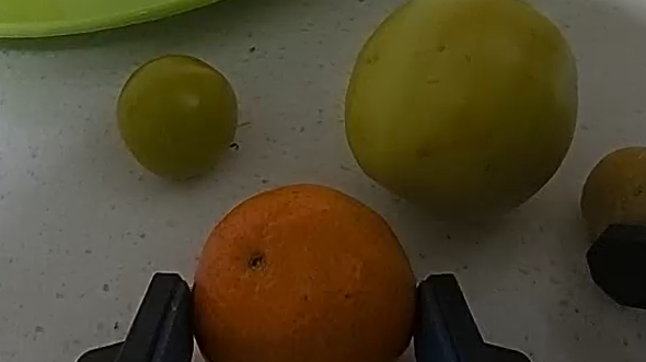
Comparing the real sizes of the small fruit at column 173, row 106 and the green fruit at column 464, row 86, the larger is the green fruit.
In this photo, the way the small fruit at column 173, row 106 must go, left or right, to reach the green fruit at column 464, row 86 is right.
From the small orange at column 300, row 275, the spot where the green fruit at column 464, row 86 is lies, in the camera's frame, 1.2 inches to the right, 1.2 inches up and 0.6 inches forward.
The way the small orange at column 300, row 275 must go, vertically in the frame, to land at the small fruit at column 173, row 106 is up.
